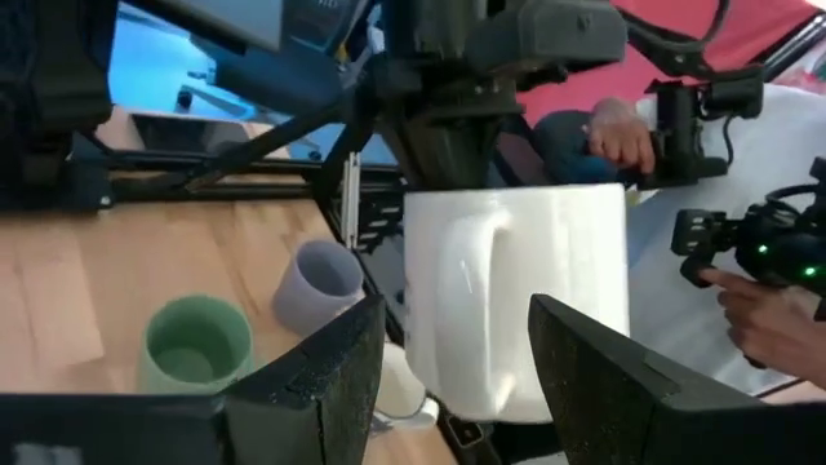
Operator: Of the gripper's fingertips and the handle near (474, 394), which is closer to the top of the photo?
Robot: the gripper's fingertips
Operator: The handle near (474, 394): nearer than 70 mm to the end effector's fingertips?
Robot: yes
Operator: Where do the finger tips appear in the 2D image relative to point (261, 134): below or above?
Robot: below
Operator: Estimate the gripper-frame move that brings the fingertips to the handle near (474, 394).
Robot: 9 mm to the right / 42 mm down / 17 mm forward
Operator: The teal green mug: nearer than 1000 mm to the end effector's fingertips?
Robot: yes
